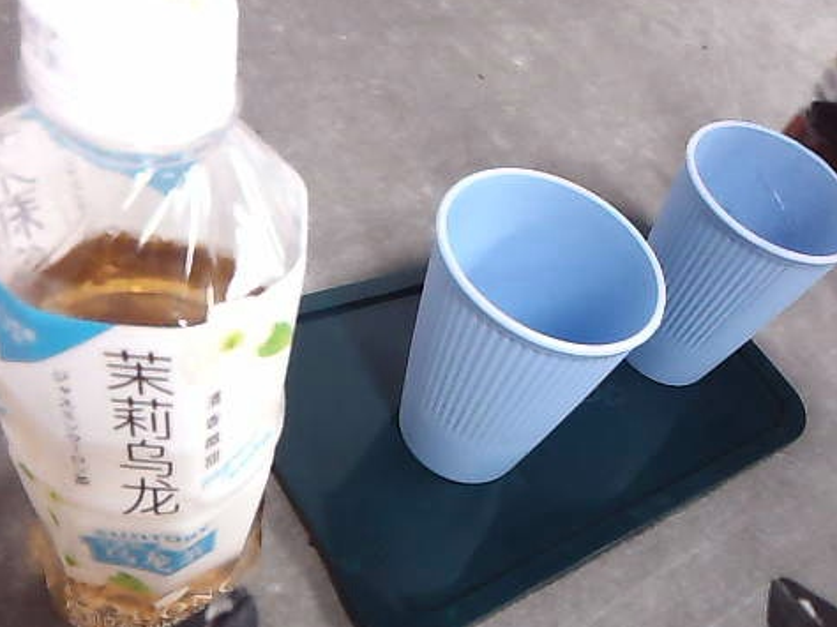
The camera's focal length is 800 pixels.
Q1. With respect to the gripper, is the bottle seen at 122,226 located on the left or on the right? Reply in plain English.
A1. Relative to my fingers, the bottle seen at 122,226 is on my left.

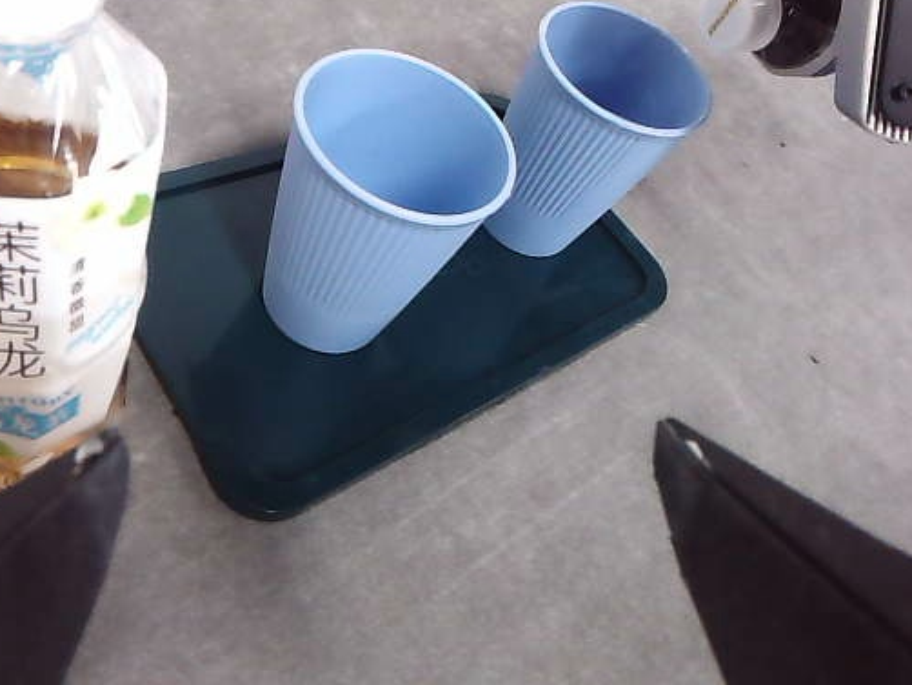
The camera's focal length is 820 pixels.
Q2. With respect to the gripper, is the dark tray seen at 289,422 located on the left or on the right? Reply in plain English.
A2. Relative to my fingers, the dark tray seen at 289,422 is on my left.

